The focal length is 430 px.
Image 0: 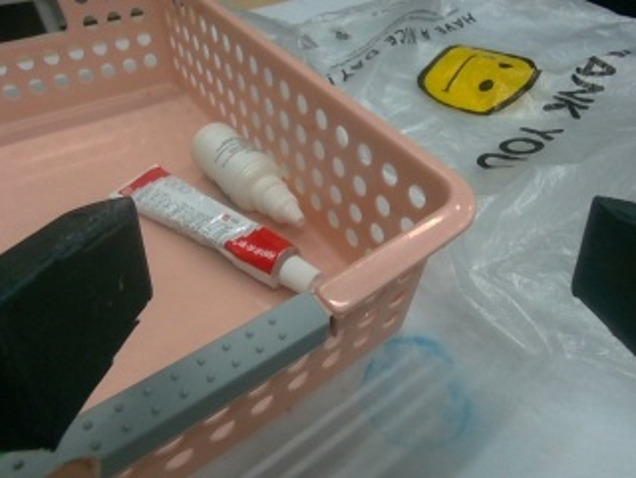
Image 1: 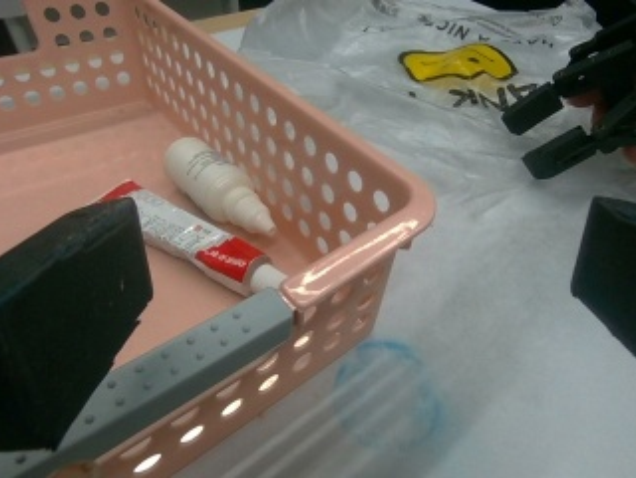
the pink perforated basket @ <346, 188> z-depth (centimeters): 17.5
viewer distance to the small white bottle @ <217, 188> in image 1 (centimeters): 22.9
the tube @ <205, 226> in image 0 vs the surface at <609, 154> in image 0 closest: tube @ <205, 226> in image 0
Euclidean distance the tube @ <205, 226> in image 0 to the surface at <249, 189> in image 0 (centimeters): 2.9
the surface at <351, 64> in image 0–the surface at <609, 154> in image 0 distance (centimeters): 20.9
